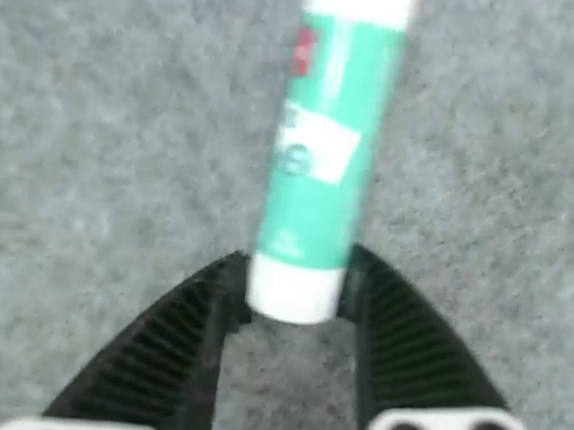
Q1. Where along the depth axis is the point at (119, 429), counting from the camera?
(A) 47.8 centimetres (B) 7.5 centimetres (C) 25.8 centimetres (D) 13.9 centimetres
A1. B

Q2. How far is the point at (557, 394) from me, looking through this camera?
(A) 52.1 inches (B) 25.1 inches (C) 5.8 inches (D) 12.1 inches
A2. C

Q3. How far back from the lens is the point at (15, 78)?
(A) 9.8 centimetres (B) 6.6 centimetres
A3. A

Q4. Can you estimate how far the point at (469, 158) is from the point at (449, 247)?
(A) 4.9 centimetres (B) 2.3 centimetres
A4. B

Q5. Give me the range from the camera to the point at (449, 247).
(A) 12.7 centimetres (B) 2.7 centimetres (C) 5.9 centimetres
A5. A

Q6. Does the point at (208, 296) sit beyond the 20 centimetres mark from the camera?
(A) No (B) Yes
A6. A

